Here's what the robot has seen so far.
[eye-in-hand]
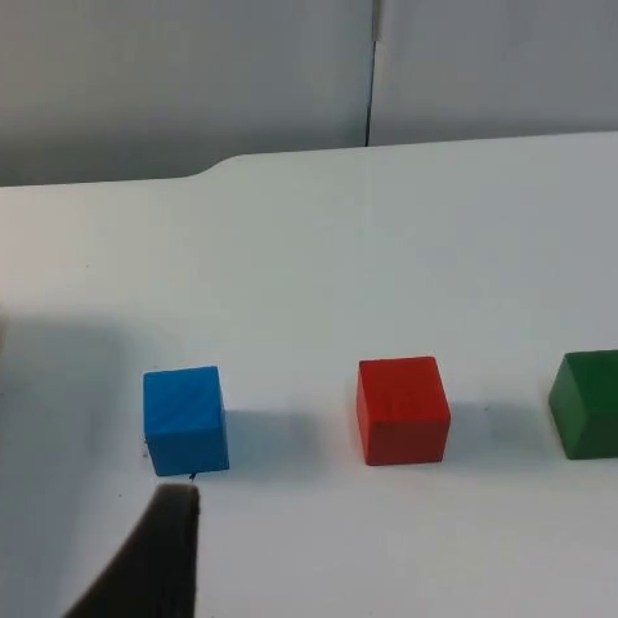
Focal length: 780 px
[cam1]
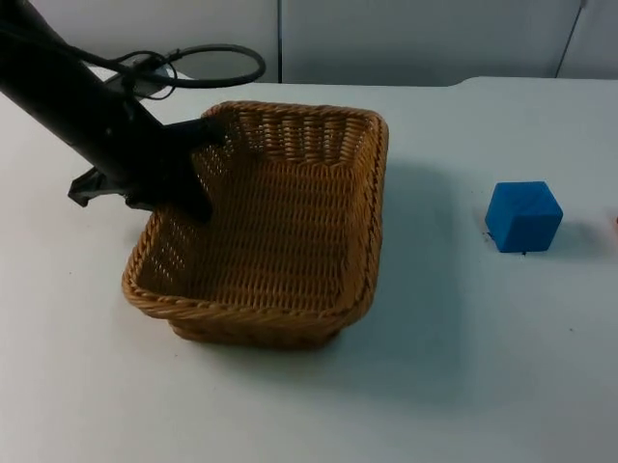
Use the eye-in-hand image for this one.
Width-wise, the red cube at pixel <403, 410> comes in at 5.9 centimeters.
